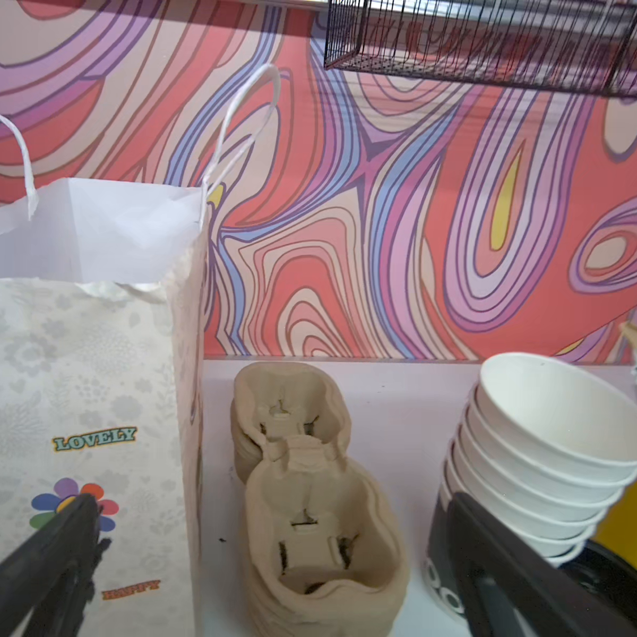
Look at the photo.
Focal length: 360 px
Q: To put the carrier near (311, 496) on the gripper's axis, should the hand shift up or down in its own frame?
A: Down
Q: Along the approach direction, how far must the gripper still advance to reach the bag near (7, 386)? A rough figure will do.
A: 4 centimetres
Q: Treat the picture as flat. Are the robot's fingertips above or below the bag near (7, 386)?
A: Below
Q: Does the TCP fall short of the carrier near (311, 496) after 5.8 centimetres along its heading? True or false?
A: True
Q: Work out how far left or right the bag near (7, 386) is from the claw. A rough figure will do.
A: 10 centimetres left
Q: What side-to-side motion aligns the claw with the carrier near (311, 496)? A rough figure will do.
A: 3 centimetres right
